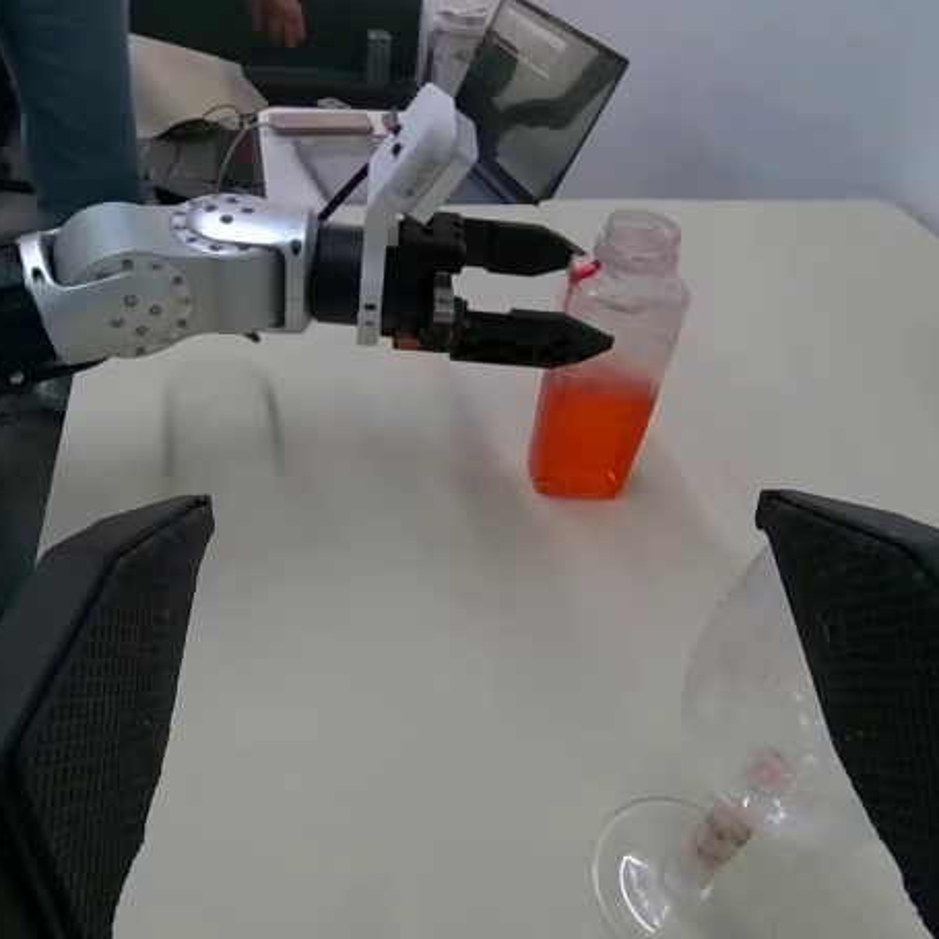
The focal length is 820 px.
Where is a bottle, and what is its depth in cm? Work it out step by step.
Position in the image: (597, 403)
Endpoints: (575, 498), (648, 214)
Size in the image = √((648 − 575)² + (498 − 214)²) = 293 px
Actual size ≈ 15.5 cm
Depth = focal length × actual size ÷ size in the image = 820 × 15.5 ÷ 293 = 43.4 cm
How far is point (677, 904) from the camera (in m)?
0.291
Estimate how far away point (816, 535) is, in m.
0.092
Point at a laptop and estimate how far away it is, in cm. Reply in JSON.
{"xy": [537, 87], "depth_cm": 104.8}
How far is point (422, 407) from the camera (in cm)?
49.9
